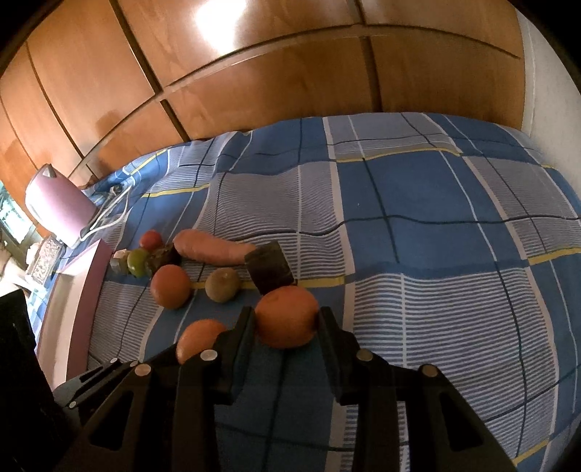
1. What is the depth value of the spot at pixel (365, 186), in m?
~0.190 m
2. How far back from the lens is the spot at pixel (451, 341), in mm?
~101 mm
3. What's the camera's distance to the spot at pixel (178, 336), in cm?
~15.8 cm
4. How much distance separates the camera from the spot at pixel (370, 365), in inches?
~2.8 in
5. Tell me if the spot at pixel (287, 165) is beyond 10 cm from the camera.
yes
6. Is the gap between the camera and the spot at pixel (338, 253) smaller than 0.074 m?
no
